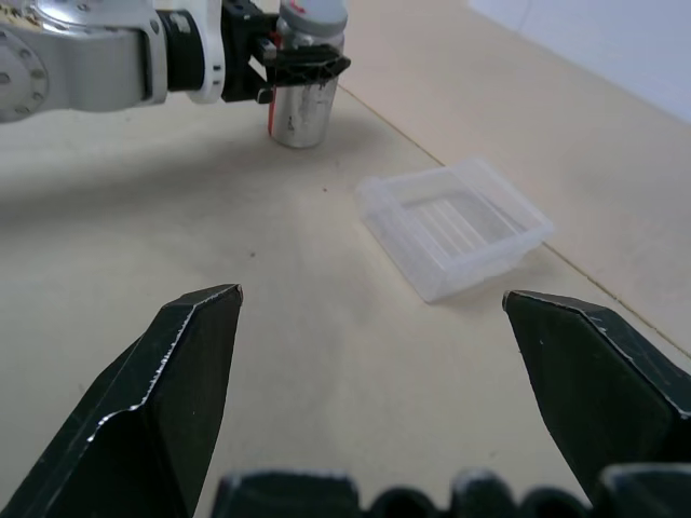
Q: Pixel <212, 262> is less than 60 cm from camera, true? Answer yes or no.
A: yes
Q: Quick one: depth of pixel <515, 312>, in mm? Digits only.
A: 100
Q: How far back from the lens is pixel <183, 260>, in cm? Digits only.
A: 26.8
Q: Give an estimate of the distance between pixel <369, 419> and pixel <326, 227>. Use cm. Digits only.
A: 14.2
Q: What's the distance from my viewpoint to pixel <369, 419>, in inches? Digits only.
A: 8.6
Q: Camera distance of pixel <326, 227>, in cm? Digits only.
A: 31.1
